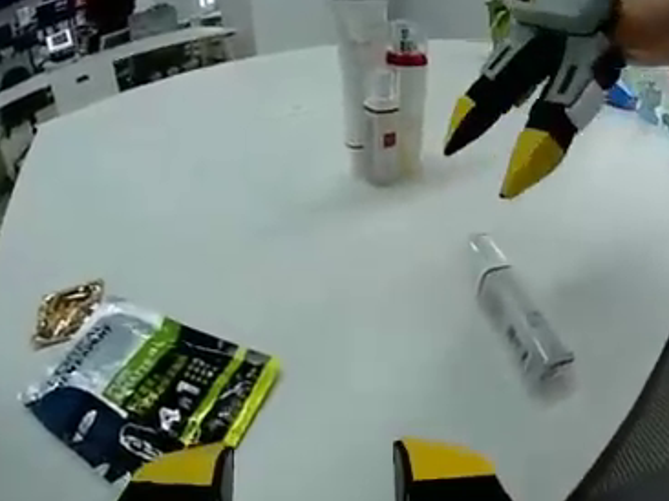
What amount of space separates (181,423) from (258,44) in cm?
279.0

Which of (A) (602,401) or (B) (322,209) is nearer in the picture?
(A) (602,401)

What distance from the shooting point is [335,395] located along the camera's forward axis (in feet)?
0.683

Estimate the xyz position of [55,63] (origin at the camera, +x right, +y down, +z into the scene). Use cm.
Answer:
(-226.7, -160.6, 230.2)

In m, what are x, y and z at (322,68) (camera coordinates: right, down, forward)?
(-0.023, -0.439, 0.858)

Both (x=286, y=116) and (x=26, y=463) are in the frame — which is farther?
(x=286, y=116)

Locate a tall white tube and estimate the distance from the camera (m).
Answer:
[362, 53], 0.332 m

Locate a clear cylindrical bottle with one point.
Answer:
[521, 315]

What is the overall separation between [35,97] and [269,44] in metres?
1.980

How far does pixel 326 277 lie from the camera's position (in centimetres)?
28.6

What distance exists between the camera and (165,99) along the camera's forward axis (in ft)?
2.438

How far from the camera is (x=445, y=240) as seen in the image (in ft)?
1.042

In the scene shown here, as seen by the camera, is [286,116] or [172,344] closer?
[172,344]

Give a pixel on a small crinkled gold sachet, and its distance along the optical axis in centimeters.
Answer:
(68, 311), 25.7 centimeters

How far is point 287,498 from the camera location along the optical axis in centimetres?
16.0

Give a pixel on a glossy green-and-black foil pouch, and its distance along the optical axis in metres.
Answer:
(145, 386), 0.207 metres

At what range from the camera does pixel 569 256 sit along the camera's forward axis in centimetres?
29.9

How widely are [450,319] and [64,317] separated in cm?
29.5

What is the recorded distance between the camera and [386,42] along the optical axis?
337mm

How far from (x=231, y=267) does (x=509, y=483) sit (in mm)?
246

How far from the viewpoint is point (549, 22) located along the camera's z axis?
0.198 metres

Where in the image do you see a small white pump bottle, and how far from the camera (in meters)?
[381, 132], 0.354 meters
